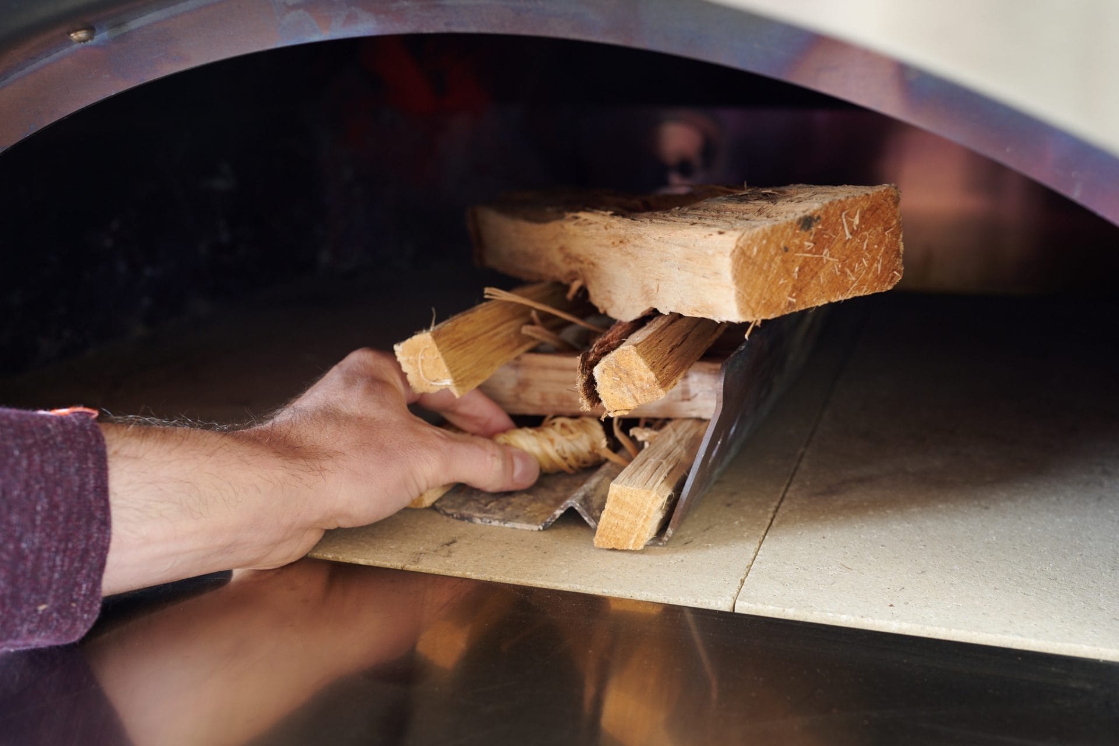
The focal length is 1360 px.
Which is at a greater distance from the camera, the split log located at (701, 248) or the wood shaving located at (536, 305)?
the wood shaving

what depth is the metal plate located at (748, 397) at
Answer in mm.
652 millimeters

